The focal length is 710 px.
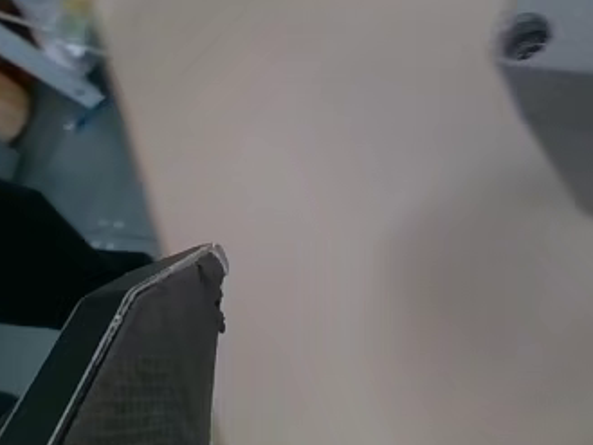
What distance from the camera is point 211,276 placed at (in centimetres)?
10.5

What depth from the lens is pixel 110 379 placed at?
0.07 m

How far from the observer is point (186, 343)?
0.09 meters

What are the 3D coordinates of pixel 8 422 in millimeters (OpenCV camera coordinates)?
(-25, 18, 67)

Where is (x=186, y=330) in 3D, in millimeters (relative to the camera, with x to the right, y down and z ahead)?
(-14, 14, 93)

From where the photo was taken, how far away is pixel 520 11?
0.301 feet

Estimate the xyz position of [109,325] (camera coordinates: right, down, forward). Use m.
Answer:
(-0.019, 0.010, 0.075)

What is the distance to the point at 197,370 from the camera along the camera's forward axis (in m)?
0.10

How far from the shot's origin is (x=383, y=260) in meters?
0.15

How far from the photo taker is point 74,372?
70mm

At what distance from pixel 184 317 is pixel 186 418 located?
1.2 cm

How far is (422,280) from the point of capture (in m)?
0.15

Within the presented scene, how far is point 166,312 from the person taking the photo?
86 mm
